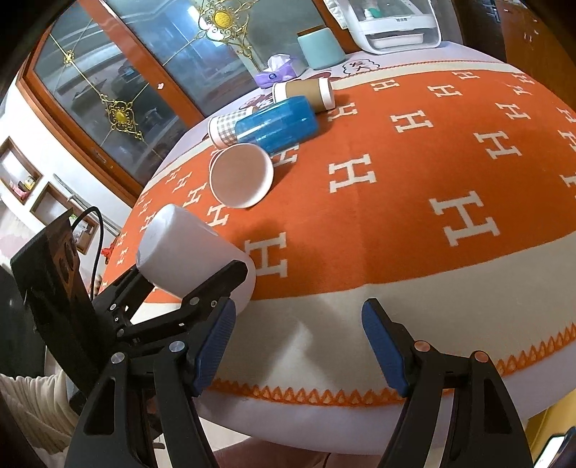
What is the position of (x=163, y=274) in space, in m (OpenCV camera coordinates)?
(-0.088, 0.018, 0.126)

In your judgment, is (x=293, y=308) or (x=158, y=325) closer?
(x=158, y=325)

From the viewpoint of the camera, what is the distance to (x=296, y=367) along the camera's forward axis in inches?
5.47

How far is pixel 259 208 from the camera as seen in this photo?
0.245 metres

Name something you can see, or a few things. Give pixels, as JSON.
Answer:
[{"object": "tabletop", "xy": [356, 324]}]

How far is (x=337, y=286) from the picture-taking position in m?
0.158

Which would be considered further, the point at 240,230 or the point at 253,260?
the point at 240,230

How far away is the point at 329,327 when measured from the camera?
145 millimetres

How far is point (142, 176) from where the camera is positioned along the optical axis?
1.109 metres

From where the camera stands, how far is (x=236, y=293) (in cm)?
17.1

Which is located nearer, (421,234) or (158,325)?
(158,325)

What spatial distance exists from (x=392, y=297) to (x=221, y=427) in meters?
0.177

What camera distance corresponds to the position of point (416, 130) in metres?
0.201

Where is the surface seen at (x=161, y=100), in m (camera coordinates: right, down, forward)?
(-0.642, -0.695, 0.724)

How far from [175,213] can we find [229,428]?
0.176 m

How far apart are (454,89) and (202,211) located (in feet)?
1.473

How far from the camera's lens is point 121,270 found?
37.7 cm

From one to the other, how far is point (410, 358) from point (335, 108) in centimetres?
35.5
